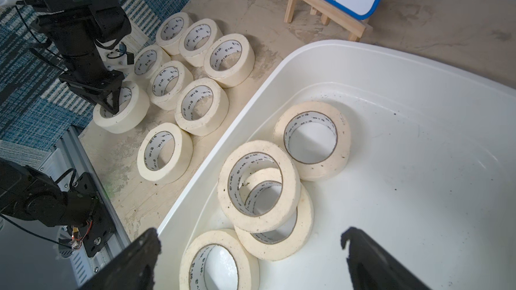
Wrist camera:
Is the arm lined up on the art tape roll located at <310, 112>, give or take 4 centimeters? Answer yes or no.
Answer:
No.
What is the depth gap between the gripper fingertips and the art tape roll located at <310, 112>, along the approach direction only (cm)? Reply in plain English.
Answer:
23.9 centimeters more.
